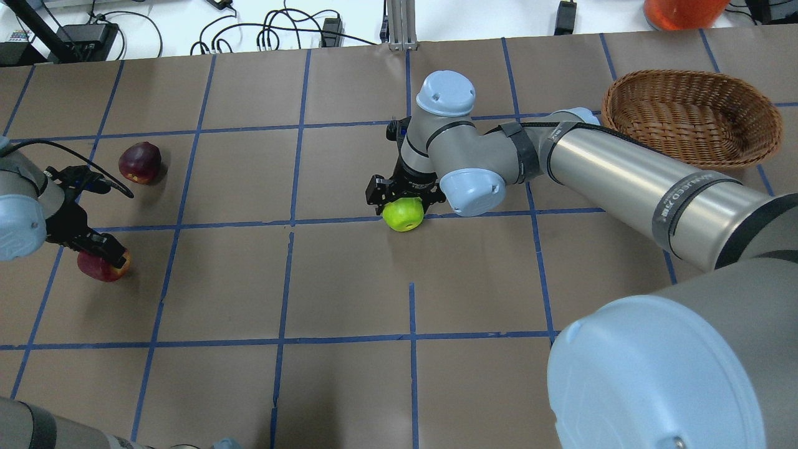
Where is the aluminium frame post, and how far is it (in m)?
(401, 14), 0.973 m
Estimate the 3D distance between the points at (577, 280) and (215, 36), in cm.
112.4
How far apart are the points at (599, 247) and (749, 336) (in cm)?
66.6
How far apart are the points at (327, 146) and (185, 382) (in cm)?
54.2
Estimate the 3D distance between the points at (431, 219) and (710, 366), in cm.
68.5
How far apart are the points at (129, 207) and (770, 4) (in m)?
1.59
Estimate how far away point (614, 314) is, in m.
0.24
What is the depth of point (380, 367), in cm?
76.9
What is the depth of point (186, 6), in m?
1.30
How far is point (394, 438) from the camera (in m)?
0.72
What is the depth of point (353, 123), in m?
0.99
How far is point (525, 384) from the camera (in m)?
0.74
